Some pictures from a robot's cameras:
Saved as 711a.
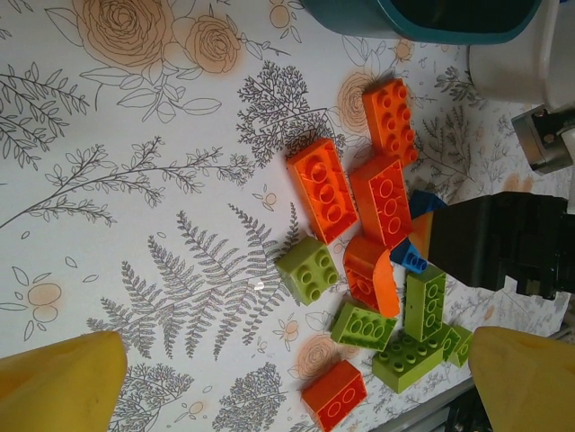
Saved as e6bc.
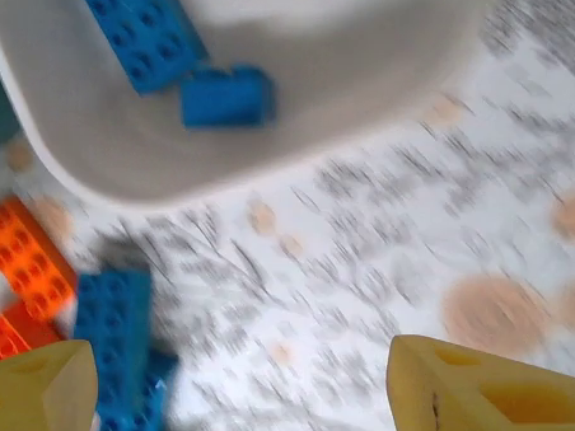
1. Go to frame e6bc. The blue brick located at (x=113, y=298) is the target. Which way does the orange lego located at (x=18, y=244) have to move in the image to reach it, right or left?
right
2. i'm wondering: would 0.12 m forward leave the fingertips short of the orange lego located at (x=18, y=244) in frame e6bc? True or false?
true
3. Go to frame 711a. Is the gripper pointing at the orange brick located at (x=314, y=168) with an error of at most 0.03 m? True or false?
true
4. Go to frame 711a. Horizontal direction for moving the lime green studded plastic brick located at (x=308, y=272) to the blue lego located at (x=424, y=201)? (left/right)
right
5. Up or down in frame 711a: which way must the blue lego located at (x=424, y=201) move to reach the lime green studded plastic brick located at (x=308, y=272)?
down
